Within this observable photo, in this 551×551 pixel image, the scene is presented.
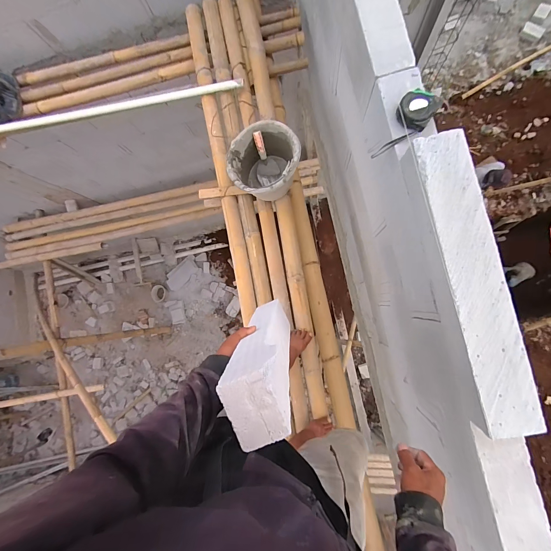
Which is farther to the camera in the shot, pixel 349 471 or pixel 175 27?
pixel 175 27

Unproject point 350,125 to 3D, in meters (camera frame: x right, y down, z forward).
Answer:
(0.265, -0.531, 1.043)

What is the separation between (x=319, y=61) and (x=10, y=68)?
1.624 m

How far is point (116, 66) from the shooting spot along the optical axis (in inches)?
57.40

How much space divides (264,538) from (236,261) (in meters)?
1.083

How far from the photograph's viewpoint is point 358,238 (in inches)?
52.25

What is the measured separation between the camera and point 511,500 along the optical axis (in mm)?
597

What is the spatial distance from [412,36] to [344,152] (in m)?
1.290

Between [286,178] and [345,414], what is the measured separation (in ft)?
3.252

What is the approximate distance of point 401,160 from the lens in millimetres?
668

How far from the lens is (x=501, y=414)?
532mm

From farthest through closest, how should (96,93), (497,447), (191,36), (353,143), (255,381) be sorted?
1. (96,93)
2. (191,36)
3. (353,143)
4. (497,447)
5. (255,381)

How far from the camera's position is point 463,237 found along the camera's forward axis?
0.564 meters

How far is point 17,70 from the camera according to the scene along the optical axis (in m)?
1.546

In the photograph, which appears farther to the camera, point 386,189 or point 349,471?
point 386,189

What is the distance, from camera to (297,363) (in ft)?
3.914

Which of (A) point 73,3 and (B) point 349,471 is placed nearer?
(B) point 349,471

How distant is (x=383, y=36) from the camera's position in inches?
28.09

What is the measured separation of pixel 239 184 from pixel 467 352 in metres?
0.851

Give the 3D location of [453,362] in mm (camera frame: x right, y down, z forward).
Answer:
(374, 183, 618)

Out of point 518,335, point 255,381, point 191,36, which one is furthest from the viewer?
point 191,36

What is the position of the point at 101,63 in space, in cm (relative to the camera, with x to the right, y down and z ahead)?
(-86.3, -105.4, 145.9)

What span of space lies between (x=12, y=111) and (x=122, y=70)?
1.911 feet
